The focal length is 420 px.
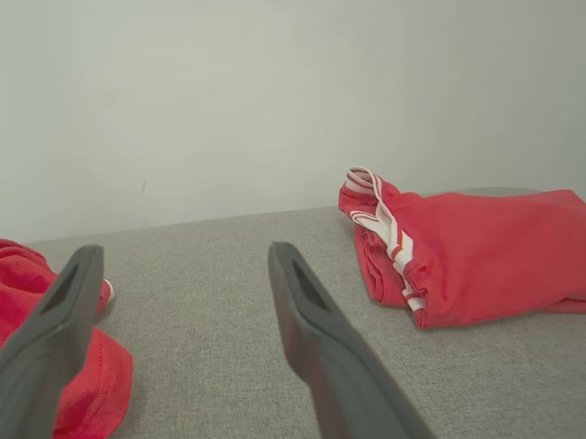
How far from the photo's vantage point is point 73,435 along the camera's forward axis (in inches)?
6.99

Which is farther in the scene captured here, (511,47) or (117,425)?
(511,47)

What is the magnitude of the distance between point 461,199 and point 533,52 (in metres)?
0.343

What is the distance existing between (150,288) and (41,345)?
260 mm

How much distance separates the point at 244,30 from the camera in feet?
1.752

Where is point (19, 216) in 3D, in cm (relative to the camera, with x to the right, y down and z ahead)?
(-41.6, -0.8, 57.0)

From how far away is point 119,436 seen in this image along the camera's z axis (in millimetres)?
201

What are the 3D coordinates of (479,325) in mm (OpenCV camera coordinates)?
(114, 66, 283)

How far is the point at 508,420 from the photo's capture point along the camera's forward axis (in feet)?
0.728

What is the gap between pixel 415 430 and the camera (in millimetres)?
66

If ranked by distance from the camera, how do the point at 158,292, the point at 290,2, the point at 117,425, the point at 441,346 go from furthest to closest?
the point at 290,2
the point at 158,292
the point at 441,346
the point at 117,425

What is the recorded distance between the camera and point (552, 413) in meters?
0.226

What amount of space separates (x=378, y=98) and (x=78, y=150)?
41.7 cm

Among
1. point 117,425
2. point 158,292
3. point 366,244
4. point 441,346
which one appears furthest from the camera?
point 366,244

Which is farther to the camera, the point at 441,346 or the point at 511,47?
the point at 511,47

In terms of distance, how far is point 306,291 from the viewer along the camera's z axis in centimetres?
9.7

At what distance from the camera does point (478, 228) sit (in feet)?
1.067

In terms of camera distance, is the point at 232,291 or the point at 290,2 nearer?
the point at 232,291

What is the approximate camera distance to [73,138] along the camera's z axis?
1.785ft

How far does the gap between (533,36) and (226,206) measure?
44.3 cm

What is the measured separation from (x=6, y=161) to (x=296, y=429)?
56.4 centimetres

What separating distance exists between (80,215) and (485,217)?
0.519m

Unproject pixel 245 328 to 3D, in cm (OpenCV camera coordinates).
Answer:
(-3.1, 7.3, 27.4)
